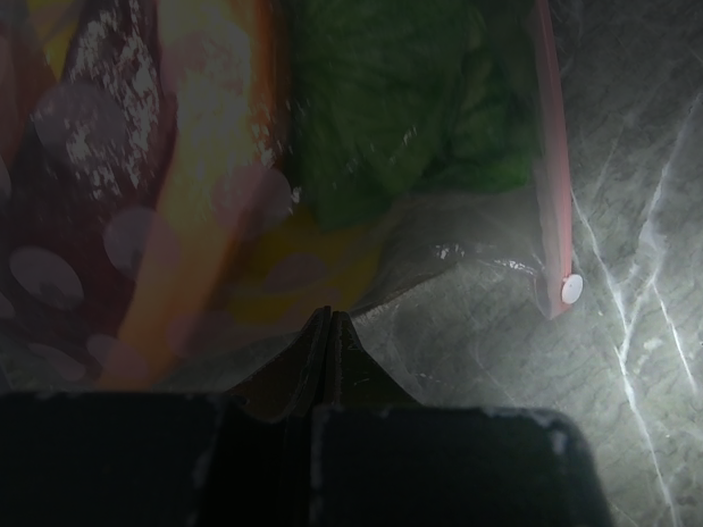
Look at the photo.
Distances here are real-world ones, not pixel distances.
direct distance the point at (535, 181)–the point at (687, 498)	0.179 meters
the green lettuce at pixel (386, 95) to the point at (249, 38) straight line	0.044 meters
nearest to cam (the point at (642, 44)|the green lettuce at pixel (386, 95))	the green lettuce at pixel (386, 95)
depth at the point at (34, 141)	0.130 meters
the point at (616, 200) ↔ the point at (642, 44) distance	0.088 meters
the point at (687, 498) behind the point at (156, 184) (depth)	0.092 meters
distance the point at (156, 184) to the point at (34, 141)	0.038 meters
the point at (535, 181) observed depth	0.243 meters
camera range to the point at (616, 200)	0.241 meters
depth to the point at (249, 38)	0.120 meters
